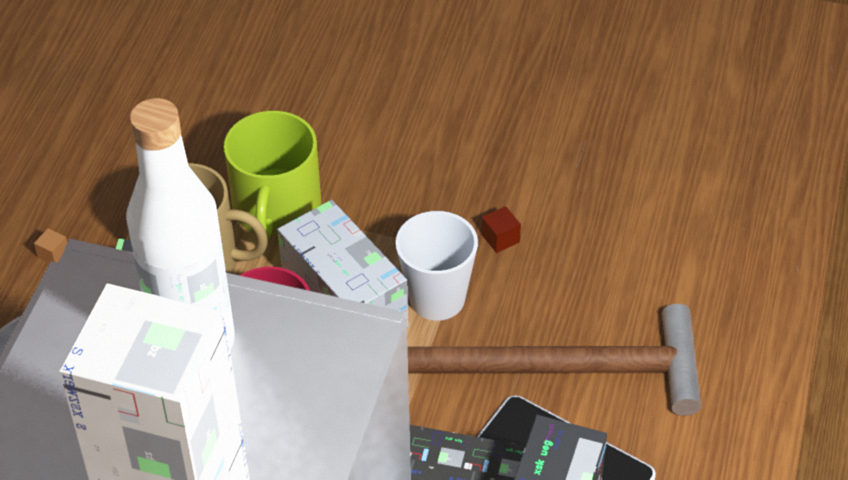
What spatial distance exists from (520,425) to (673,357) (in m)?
0.16

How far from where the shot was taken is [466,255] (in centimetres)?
173.5

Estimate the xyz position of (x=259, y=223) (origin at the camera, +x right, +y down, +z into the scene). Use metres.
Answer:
(-0.156, -0.016, 1.731)

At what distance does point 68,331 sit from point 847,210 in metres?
1.89

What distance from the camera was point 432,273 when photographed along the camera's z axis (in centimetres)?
167.8

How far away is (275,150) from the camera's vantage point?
1852 millimetres

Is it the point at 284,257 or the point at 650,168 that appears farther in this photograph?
the point at 650,168

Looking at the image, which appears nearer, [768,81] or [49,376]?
[49,376]

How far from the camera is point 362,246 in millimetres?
1714

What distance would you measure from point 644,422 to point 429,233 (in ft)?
0.89

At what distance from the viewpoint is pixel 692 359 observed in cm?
168.8

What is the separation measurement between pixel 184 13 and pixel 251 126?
10.80 inches

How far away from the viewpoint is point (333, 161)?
1.89 meters

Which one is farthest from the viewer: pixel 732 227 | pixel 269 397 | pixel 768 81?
pixel 768 81

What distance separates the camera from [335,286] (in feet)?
5.52

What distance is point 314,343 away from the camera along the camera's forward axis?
132.5 cm

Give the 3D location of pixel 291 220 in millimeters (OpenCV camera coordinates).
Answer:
(-131, -19, 1808)
